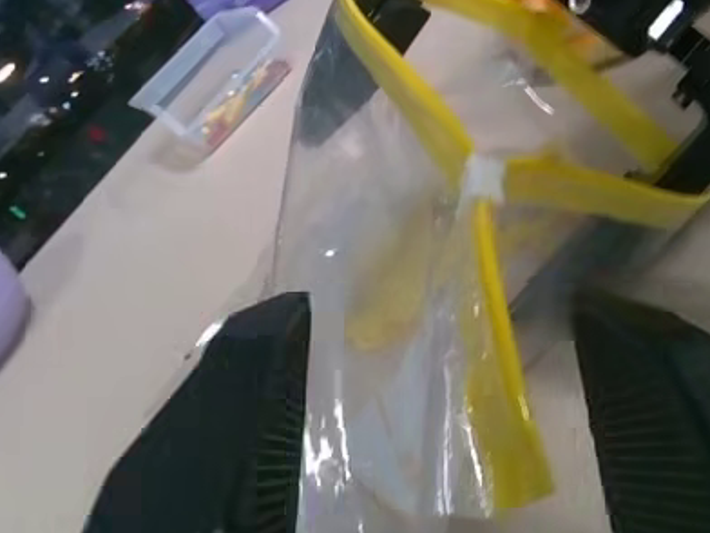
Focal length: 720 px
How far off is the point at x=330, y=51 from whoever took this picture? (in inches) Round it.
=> 7 inches
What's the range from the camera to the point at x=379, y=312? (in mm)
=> 168 millimeters
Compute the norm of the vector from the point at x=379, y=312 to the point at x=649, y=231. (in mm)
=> 67 millimeters
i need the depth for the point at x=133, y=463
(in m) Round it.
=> 0.07 meters
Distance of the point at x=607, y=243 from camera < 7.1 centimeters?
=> no
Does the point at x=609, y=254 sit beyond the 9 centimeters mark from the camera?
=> yes
